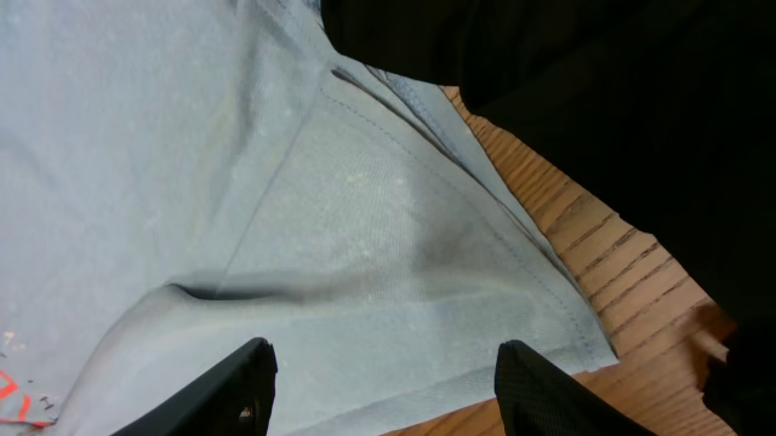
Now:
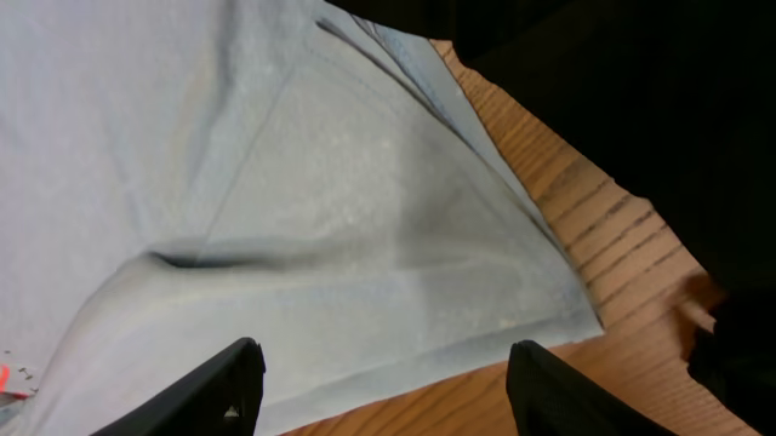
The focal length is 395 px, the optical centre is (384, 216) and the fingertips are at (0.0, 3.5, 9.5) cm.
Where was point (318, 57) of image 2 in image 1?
[333, 101]
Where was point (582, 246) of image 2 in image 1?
[591, 277]
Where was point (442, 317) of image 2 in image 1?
[457, 346]
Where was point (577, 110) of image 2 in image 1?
[580, 150]
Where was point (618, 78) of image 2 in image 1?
[618, 120]
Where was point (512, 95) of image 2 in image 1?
[518, 136]
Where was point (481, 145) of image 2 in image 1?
[491, 182]
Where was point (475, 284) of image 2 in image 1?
[489, 313]
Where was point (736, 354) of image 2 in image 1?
[750, 385]
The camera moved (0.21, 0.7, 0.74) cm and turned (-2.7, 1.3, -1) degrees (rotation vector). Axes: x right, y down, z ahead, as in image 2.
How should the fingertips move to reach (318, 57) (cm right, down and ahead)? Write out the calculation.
In image 1: (333, 101)
Lens distortion: small
With the camera's turn undone = (333, 101) rotated by (2.7, -1.3, 1) degrees = (325, 79)
Parallax in y = 79 - 57 = 22 px
Pixels from centre = 79 - 216 = -137 px
Depth = (focal length × move down - pixels from centre × move ahead) / parallax = (395 × 0.7 - (-137) × 0.74) / 22 = (276.5 - (-101.38)) / 22 = 377.88 / 22 = 17.2 cm
Right of the camera = (x - centre x) × depth / focal length = (318 - 384) × 17.2 / 395 = -2.9 cm
Down from the camera = (y - centre y) × depth / focal length = (57 - 216) × 17.2 / 395 = -6.9 cm
From the fingertips = (right, down, depth) - fingertips = (-2.9, -6.9, 17.2) - (0.0, 3.5, 9.5) = (-2.9, -10.4, 7.7) cm
Between the fingers? no
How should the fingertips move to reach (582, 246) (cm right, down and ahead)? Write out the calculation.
In image 1: (591, 277)
Lens distortion: small
With the camera's turn undone = (591, 277) rotated by (2.7, -1.3, 1) degrees = (578, 261)
Parallax in y = 261 - 246 = 15 px
Pixels from centre = 261 - 216 = 45 px
Depth = (focal length × move down - pixels from centre × move ahead) / parallax = (395 × 0.7 - 45 × 0.74) / 15 = (276.5 - 33.3) / 15 = 243.2 / 15 = 16.2 cm
Right of the camera = (x - centre x) × depth / focal length = (582 - 384) × 16.2 / 395 = 8.1 cm
Down from the camera = (y - centre y) × depth / focal length = (246 - 216) × 16.2 / 395 = 1.2 cm
From the fingertips = (right, down, depth) - fingertips = (8.1, 1.2, 16.2) - (0.0, 3.5, 9.5) = (8.1, -2.3, 6.7) cm
Between the fingers? no
